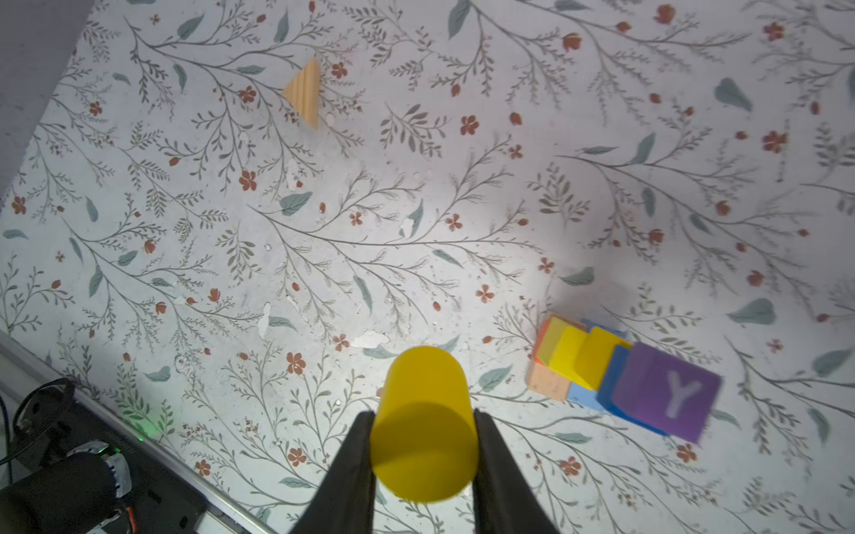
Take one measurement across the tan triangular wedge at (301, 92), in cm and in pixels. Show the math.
Actual size ≈ 3.1 cm
Endpoints: (283, 91), (319, 93)
Size in the image = √((319 − 283)² + (93 − 91)²) = 36 px
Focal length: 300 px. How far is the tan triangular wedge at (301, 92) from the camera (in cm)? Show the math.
Depth = focal length × actual size / size in the image = 300 × 3.1 / 36 = 25.8 cm
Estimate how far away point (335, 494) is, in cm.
6.2
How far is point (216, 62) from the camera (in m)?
0.285
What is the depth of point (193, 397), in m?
0.279
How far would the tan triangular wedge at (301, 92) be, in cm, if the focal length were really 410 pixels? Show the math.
Depth = focal length × actual size / size in the image = 410 × 3.1 / 36 = 35.3 cm
